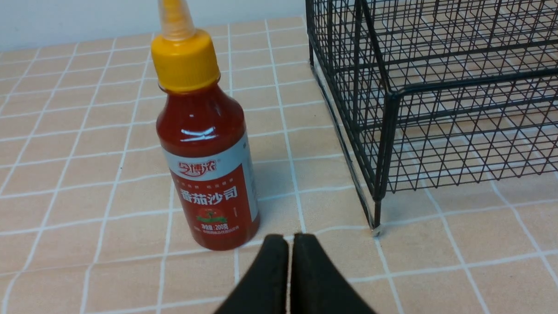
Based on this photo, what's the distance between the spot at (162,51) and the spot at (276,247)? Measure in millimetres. 137 millimetres
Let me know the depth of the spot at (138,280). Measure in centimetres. 27.3 centimetres
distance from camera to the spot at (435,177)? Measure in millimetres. 321 millimetres
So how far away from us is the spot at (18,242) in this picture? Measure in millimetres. 304 millimetres
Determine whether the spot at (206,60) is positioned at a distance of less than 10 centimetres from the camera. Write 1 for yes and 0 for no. 0
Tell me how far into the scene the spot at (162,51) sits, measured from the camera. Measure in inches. 8.0 inches
